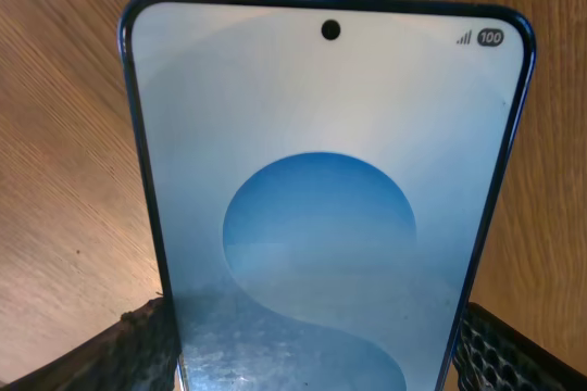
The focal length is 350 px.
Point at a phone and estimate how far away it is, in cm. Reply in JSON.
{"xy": [326, 110], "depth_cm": 6.9}
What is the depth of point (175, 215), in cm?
7.8
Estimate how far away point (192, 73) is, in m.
0.067
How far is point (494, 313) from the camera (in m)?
0.296
